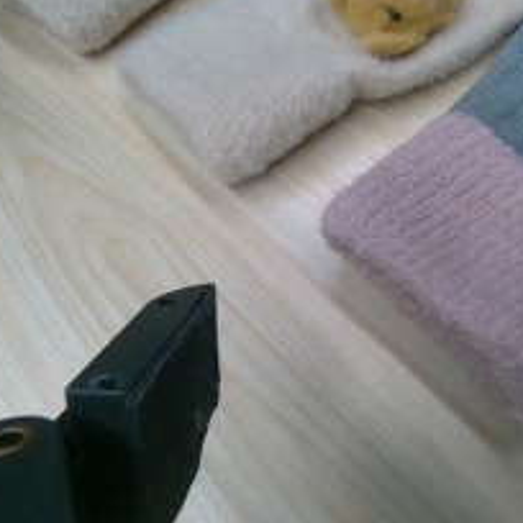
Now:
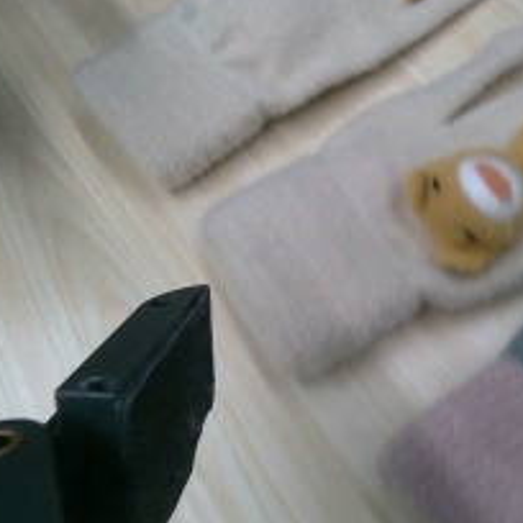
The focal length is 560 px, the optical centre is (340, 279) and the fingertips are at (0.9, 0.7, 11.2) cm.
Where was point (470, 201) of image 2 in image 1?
out of view
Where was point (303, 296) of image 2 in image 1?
[226, 93]
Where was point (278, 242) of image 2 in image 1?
[197, 57]
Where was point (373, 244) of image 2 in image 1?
[296, 45]
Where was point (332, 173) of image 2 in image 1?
out of view
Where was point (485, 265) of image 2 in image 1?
[416, 45]
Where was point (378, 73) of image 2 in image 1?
out of view
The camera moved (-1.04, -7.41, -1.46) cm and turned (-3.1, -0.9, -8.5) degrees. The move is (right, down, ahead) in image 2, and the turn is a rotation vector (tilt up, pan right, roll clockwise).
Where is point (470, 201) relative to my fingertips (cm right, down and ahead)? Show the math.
Same point in image 1: out of view, so can't triangulate
Depth ≈ 17.9 cm
Right of the camera = (x - centre x) × depth / focal length = (470 - 340) × 17.9 / 560 = 4.2 cm
Down from the camera = (y - centre y) × depth / focal length = (201 - 279) × 17.9 / 560 = -2.5 cm
Offset = (right, down, depth) - fingertips = (4.2, -2.5, 17.9) - (0.9, 0.7, 11.2) = (3.3, -3.2, 6.7) cm
Would closing now pinch that exact spot? no
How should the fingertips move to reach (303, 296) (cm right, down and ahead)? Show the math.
Same point in image 1: (226, 93)
Lens distortion: small
Corrected for the turn = (226, 93) rotated by (3.1, 0.9, 8.5) degrees = (264, 45)
Disparity in y = 45 - 296 = -251 px
Pixels from centre = 45 - 279 = -234 px
Depth = (focal length × move down - pixels from centre × move ahead) / disparity = (560 × (-7.41) - (-234) × (-1.46)) / (-251) = (-4149.6 - 341.64) / (-251) = -4491.24 / (-251) = 17.9 cm
Right of the camera = (x - centre x) × depth / focal length = (303 - 340) × 17.9 / 560 = -1.2 cm
Down from the camera = (y - centre y) × depth / focal length = (296 - 279) × 17.9 / 560 = 0.5 cm
Offset = (right, down, depth) - fingertips = (-1.2, 0.5, 17.9) - (0.9, 0.7, 11.2) = (-2.1, -0.2, 6.7) cm
Would closing now pinch that exact spot? no
